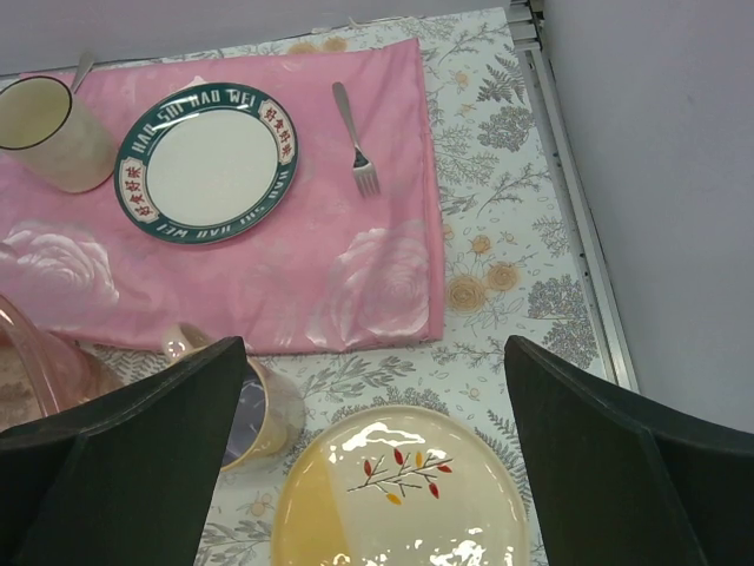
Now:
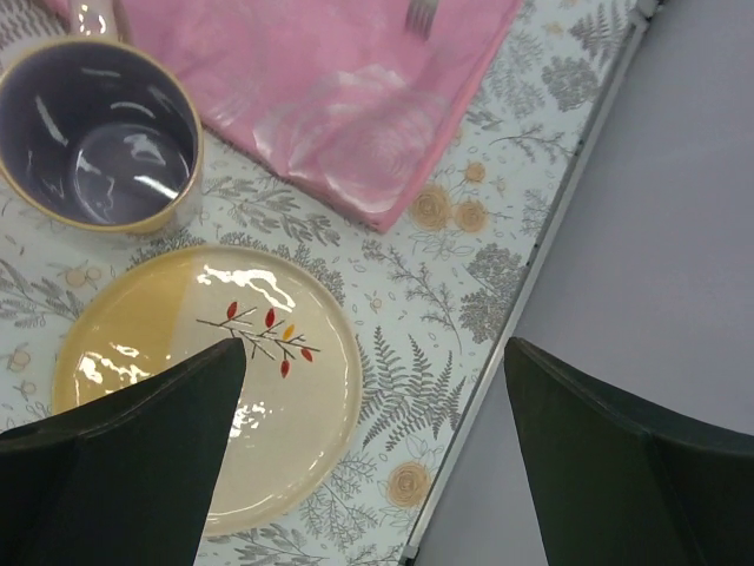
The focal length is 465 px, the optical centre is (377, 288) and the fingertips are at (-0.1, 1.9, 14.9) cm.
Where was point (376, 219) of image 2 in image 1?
[424, 333]
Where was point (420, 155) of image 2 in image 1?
[424, 267]
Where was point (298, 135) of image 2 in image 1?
[337, 316]
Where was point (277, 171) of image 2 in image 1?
[338, 349]
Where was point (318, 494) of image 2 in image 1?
out of view
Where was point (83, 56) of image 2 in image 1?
[180, 369]
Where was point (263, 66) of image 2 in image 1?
[290, 292]
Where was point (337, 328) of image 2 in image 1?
[454, 433]
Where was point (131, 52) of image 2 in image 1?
[201, 349]
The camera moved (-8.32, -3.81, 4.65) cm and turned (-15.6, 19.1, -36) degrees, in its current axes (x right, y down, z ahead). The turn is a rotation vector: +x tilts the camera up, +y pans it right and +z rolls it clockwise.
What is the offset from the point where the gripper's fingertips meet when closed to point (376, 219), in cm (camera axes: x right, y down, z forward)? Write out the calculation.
Match in image 1: (424, 333)
Lens distortion: small
With the camera's turn undone = (424, 333) rotated by (15.6, -19.1, 36) degrees = (279, 183)
Parallax in x = 279 − 376 = -97 px
Pixels from centre = 279 − 377 = -98 px
Depth = (focal length × move right − pixels from centre × move ahead) ÷ parallax = (465 × (-8.32) − (-98) × 4.65) ÷ (-97) = (-3868.8 − (-455.7)) ÷ (-97) = -3413.1 ÷ (-97) = 35.2 cm
Right of the camera = (x − centre x) × depth ÷ focal length = (376 − 377) × 35.2 ÷ 465 = -0.1 cm
Down from the camera = (y − centre y) × depth ÷ focal length = (219 − 288) × 35.2 ÷ 465 = -5.2 cm
From the fingertips = (right, down, depth) − fingertips = (-0.1, -5.2, 35.2) − (-0.1, 1.9, 14.9) = (0.0, -7.1, 20.3) cm
Between the fingers? no
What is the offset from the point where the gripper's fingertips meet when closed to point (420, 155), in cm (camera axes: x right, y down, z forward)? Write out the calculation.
Match in image 1: (424, 267)
Lens distortion: small
With the camera's turn undone = (424, 267) rotated by (15.6, -19.1, 36) degrees = (320, 126)
Parallax in x = 320 − 420 = -100 px
Pixels from centre = 320 − 377 = -57 px
Depth = (focal length × move right − pixels from centre × move ahead) ÷ parallax = (465 × (-8.32) − (-57) × 4.65) ÷ (-100) = (-3868.8 − (-265.05)) ÷ (-100) = -3603.75 ÷ (-100) = 36.0 cm
Right of the camera = (x − centre x) × depth ÷ focal length = (420 − 377) × 36.0 ÷ 465 = 3.3 cm
Down from the camera = (y − centre y) × depth ÷ focal length = (155 − 288) × 36.0 ÷ 465 = -10.3 cm
From the fingertips = (right, down, depth) − fingertips = (3.3, -10.3, 36.0) − (-0.1, 1.9, 14.9) = (3.4, -12.2, 21.1) cm
Between the fingers? no
